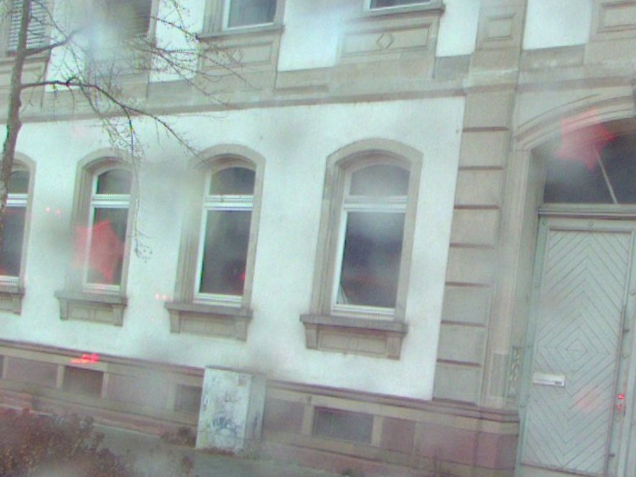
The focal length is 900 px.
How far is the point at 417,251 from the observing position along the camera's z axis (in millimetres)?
10517

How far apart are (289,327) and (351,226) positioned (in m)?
1.46

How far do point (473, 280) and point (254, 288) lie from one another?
3240 mm

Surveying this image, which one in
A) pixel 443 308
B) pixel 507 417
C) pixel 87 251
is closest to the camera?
pixel 507 417

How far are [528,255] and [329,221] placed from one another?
267 cm

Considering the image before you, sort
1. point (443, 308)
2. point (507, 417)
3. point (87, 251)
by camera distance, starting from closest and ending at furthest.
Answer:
1. point (507, 417)
2. point (443, 308)
3. point (87, 251)

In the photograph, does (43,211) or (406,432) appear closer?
(406,432)

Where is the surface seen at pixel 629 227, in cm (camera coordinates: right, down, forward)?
(336, -13, 953)

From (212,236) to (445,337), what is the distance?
4165mm

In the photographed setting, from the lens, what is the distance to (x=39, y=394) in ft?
46.5

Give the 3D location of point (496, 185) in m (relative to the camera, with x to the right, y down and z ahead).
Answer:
(1.99, -0.56, 10.00)

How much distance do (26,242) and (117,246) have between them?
7.83 feet

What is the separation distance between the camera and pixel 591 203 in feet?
32.2

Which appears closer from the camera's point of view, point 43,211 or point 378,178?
point 378,178

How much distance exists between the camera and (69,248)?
14.3m

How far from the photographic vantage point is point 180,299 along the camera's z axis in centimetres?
1273

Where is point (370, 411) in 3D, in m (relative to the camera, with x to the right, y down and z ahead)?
(0.63, 1.98, 10.56)

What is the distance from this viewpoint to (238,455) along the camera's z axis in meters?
11.1

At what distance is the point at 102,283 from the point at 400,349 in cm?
558

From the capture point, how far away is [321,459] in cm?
1073

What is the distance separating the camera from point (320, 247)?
448 inches

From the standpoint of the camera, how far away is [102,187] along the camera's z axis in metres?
14.4
